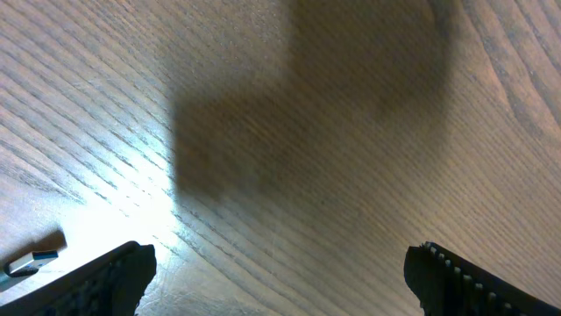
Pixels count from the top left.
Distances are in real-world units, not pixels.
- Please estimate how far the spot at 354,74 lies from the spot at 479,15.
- 8.0 cm
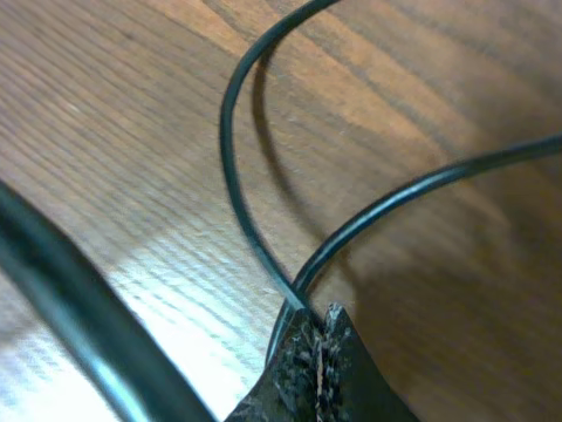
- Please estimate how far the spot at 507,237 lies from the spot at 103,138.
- 15.5 cm
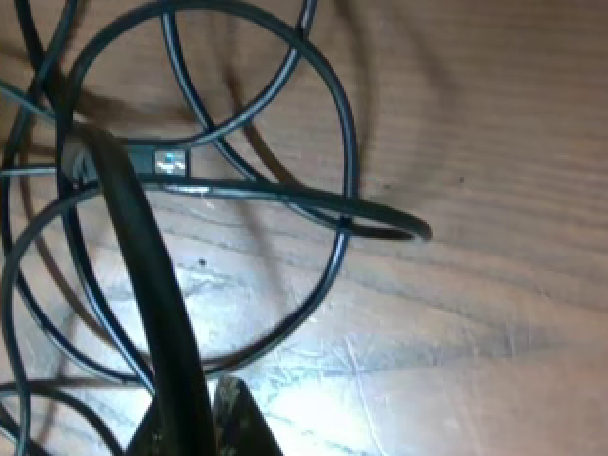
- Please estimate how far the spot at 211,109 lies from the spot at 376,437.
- 13.9 cm
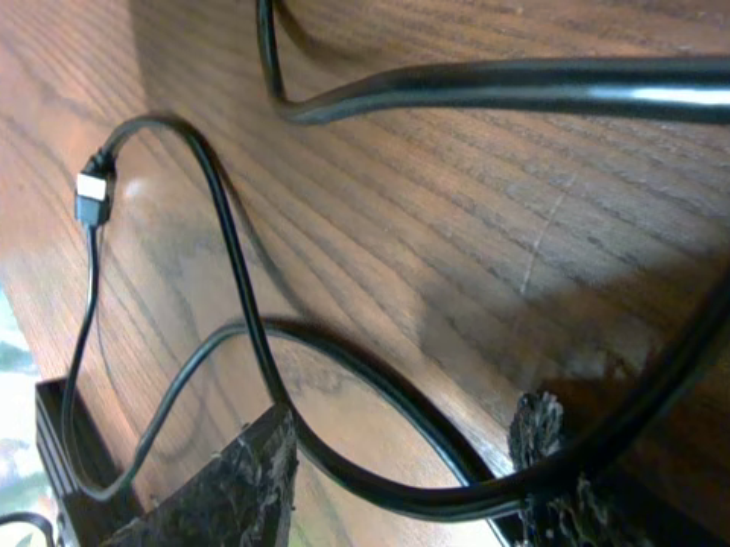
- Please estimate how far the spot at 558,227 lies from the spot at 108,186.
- 23.2 cm
